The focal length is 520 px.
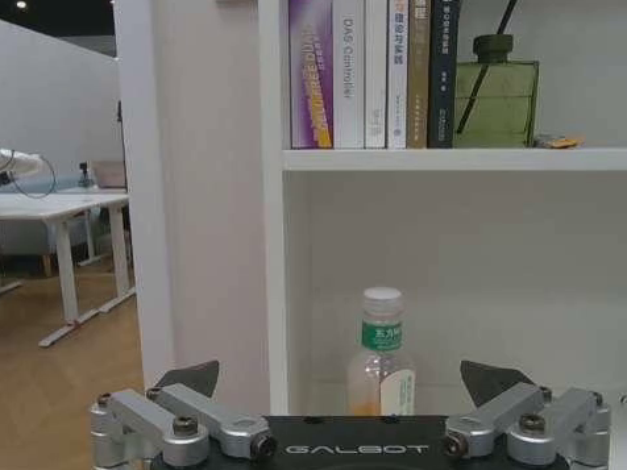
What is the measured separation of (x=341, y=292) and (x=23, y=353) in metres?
2.593

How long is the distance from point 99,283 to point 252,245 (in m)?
3.541

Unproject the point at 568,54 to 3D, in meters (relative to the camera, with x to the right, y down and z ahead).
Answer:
(0.321, -0.227, 0.655)

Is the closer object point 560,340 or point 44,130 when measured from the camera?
point 560,340

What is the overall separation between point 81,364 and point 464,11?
2538mm

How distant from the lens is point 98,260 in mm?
4627

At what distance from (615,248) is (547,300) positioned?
0.113 metres

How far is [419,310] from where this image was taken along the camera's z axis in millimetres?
733

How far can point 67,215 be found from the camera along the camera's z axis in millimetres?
2896

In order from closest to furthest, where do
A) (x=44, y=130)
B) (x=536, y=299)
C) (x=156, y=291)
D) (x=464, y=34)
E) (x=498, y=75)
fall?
(x=498, y=75) → (x=464, y=34) → (x=536, y=299) → (x=156, y=291) → (x=44, y=130)

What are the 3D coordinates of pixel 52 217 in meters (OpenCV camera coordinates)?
(-1.429, -0.092, 2.822)

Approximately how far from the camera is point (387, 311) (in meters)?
0.510

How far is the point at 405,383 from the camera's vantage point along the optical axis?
51.4cm

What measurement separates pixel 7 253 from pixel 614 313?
4412 millimetres

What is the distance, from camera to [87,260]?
4.633 metres

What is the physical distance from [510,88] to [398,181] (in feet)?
0.647

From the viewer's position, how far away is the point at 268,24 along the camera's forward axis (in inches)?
17.82

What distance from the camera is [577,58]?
2.148 ft

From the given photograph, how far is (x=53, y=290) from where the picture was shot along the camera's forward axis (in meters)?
3.807

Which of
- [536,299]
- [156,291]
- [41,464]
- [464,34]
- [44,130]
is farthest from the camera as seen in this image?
[44,130]

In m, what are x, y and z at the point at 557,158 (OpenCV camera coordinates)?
(0.212, -0.066, 0.450)

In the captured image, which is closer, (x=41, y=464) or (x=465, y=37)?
(x=465, y=37)

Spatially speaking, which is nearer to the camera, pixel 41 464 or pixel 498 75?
pixel 498 75
